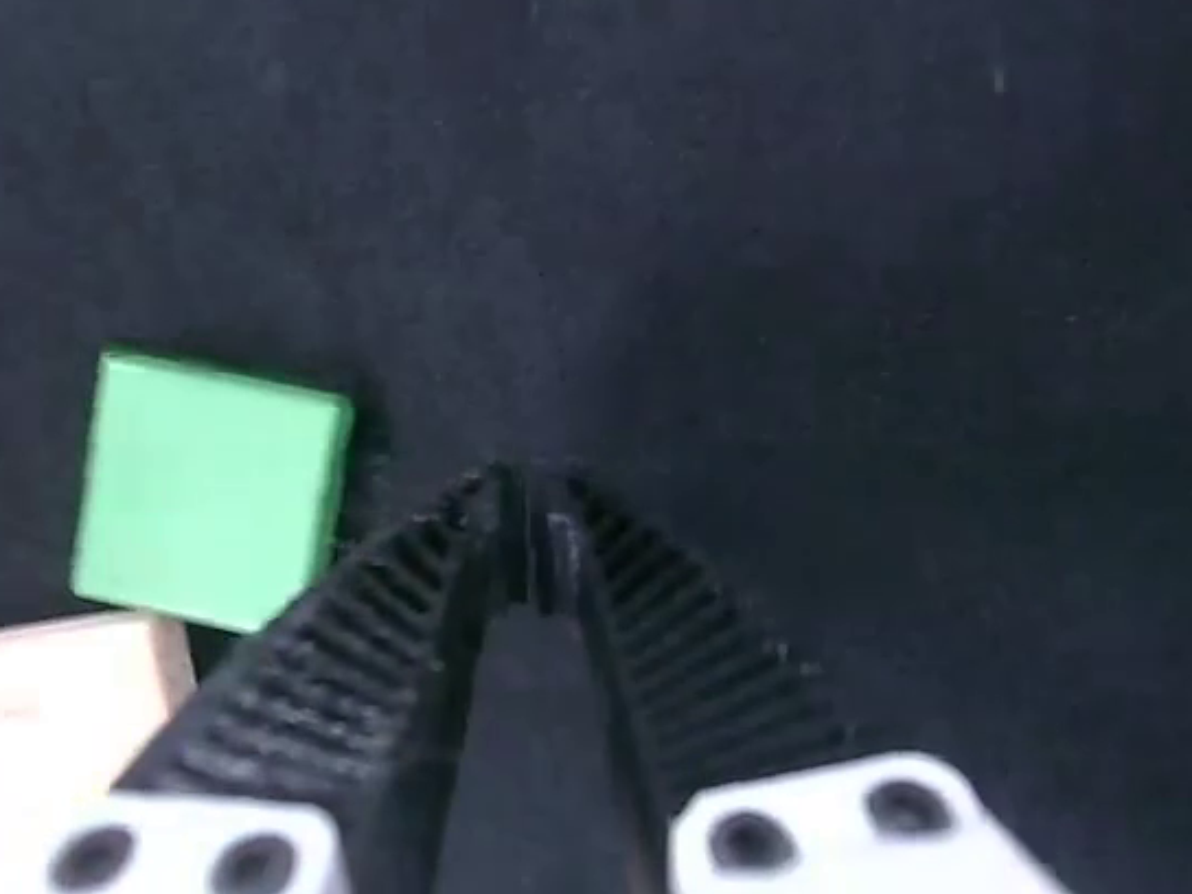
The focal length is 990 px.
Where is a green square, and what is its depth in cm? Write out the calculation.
Position in the image: (213, 472)
Endpoints: (85, 475), (334, 517)
Size in the image = √((334 − 85)² + (517 − 475)²) = 253 px
Real size ≈ 3.7 cm
Distance = focal length × real size / size in the image = 990 × 3.7 / 253 = 14.5 cm
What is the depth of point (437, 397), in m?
0.15
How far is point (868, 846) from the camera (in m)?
0.07
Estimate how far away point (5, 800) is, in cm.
15.1
